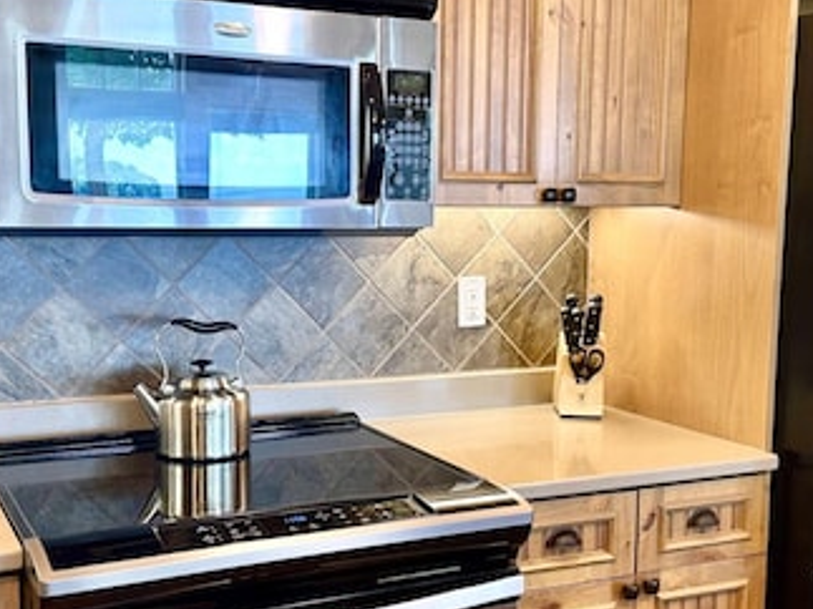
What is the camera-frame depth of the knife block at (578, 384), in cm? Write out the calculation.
Edge pixels: (582, 346), (578, 419)
Physical span across the view ≈ 16.9 cm
Span in the image = √((582 − 578)² + (419 − 346)²) = 73 px
Focal length ≈ 1130 px
Distance from the camera = focal length × physical span ÷ span in the image = 1130 × 16.9 ÷ 73 = 261.6 cm
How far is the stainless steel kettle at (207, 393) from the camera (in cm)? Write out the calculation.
Edge pixels: (192, 317), (192, 463)
Physical span across the view ≈ 27.8 cm
Span in the image = 463 − 317 = 146 px
Distance from the camera = focal length × physical span ÷ span in the image = 1130 × 27.8 ÷ 146 = 215.2 cm
